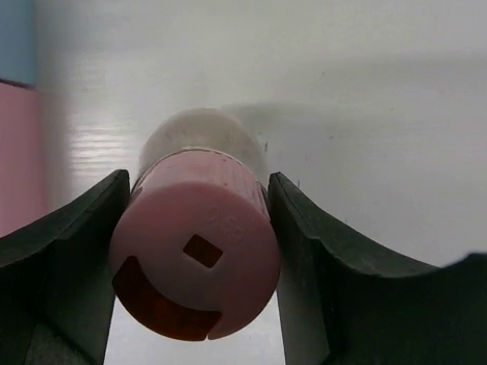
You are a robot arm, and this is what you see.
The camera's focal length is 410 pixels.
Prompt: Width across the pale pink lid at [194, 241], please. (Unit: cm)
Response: 4.3 centimeters.

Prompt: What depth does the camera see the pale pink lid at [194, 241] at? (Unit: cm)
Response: 10.5 centimeters.

